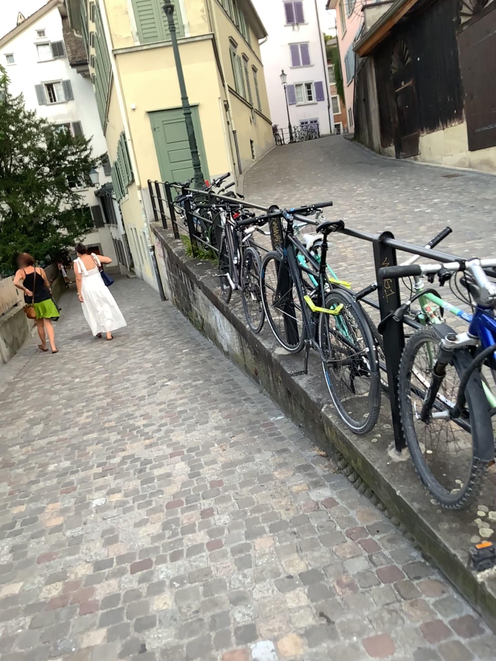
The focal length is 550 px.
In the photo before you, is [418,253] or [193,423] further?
[193,423]

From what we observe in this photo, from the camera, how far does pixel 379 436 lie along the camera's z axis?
8.20 feet

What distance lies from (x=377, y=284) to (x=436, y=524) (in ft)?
3.20

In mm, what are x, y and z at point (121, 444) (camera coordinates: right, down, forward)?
(-950, 861, 4070)

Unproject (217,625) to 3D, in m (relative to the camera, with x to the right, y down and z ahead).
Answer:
(-0.12, 1.09, 2.02)

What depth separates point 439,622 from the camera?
1839 millimetres

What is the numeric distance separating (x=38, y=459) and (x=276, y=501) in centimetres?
212

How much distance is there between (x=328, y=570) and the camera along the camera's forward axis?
220 centimetres

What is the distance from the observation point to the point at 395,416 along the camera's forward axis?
236 centimetres

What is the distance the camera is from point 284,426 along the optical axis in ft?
12.5

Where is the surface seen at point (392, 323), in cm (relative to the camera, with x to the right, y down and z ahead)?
(61, -2, 233)

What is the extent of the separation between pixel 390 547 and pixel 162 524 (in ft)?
3.82

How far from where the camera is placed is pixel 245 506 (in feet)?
9.23

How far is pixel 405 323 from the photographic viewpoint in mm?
2264

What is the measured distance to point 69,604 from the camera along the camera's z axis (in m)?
2.31

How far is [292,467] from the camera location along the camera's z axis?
3148mm

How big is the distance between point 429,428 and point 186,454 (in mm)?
1824

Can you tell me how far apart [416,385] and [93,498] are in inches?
80.9

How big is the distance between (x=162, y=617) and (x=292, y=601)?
1.66 feet
